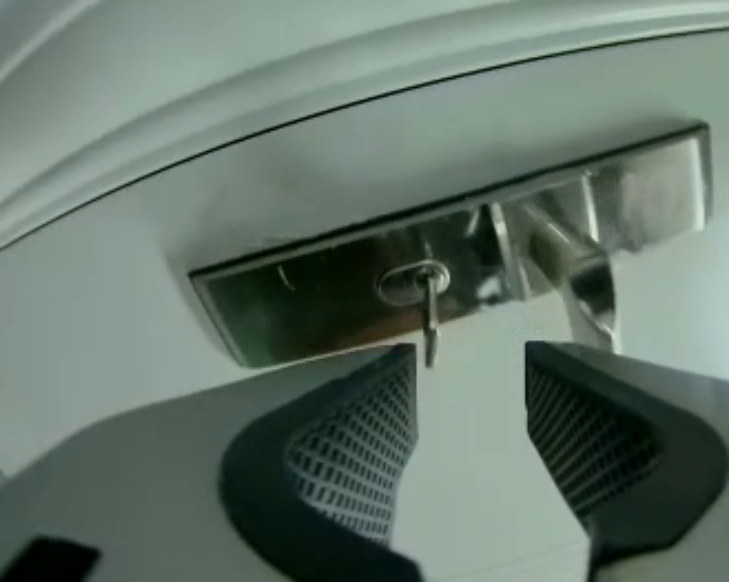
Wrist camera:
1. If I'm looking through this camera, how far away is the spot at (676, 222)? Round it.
14 cm.
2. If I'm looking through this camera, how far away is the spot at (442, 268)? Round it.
17 cm.
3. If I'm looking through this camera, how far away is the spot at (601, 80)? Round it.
11 cm.
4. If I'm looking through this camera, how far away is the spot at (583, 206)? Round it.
14 cm.
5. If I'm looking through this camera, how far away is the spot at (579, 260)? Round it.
11 cm.
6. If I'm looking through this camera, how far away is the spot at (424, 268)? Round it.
17 cm.
